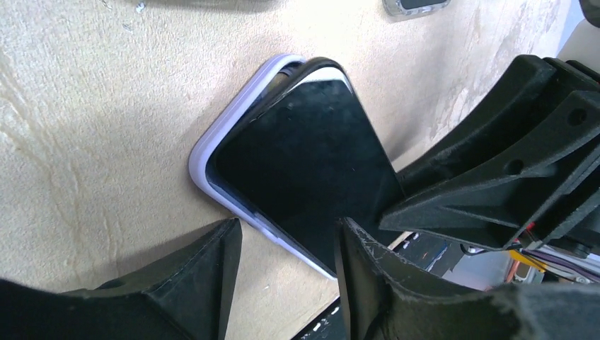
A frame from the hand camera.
Tell me which of the lilac phone case located at (x=209, y=149) and the black phone located at (x=303, y=163) sits nearer to the lens.
lilac phone case
Measure how far the black phone located at (x=303, y=163) and the lilac phone case located at (x=209, y=149) are from each other. Use inches.
1.8
Is the spot at (x=37, y=124) located more distant from the camera compared to the spot at (x=554, y=120)? (Y/N)
N
Camera distance of the spot at (x=281, y=75) (inches)?
5.7
Tell me the distance from the viewpoint to the spot at (x=555, y=62). Use inches.
6.4
Say which is nearer to the lens: the spot at (x=257, y=308) or the spot at (x=164, y=154).
spot at (x=164, y=154)
How much distance separates the camera from the spot at (x=134, y=239) (inches)?
4.8
